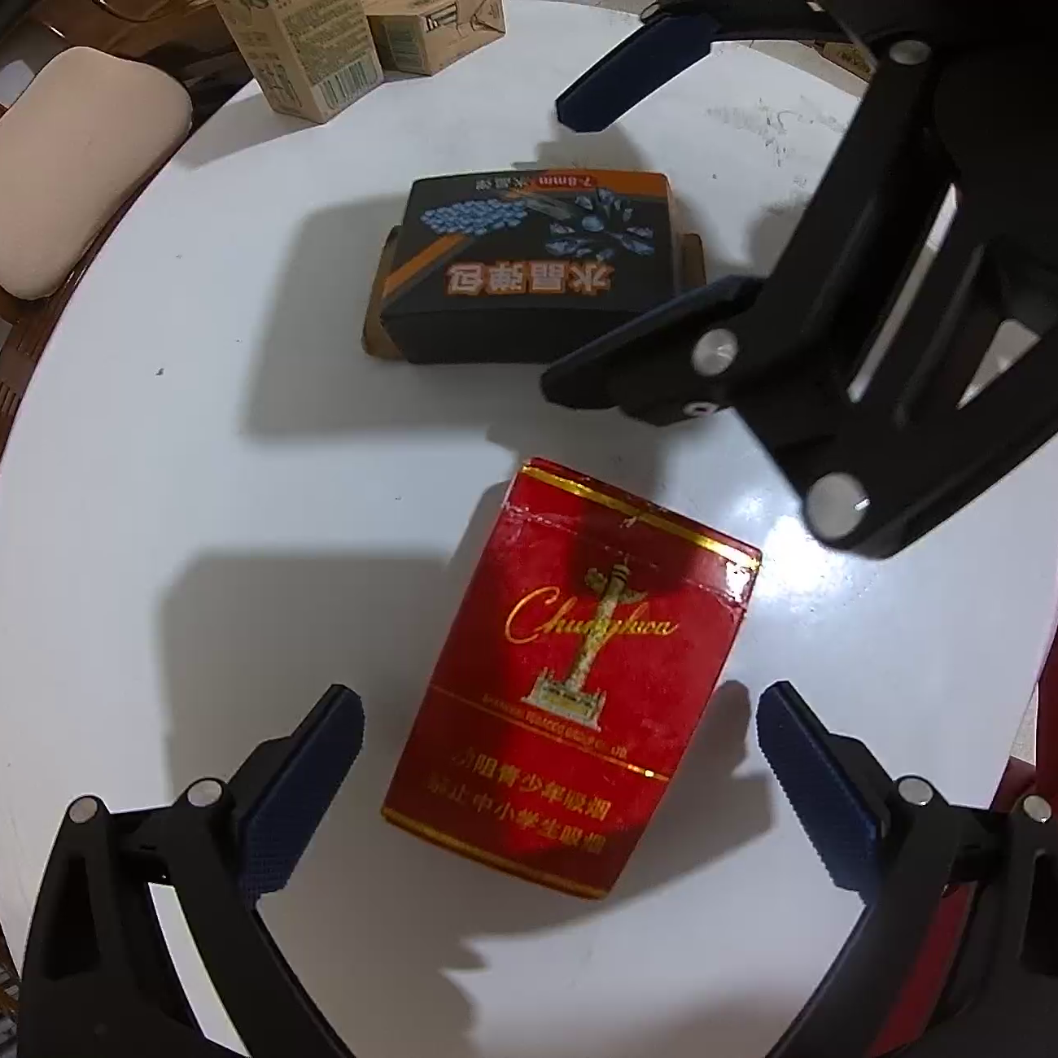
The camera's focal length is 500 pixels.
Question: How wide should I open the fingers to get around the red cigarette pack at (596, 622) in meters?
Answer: 0.053 meters

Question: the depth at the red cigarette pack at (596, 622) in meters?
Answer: 0.096 meters

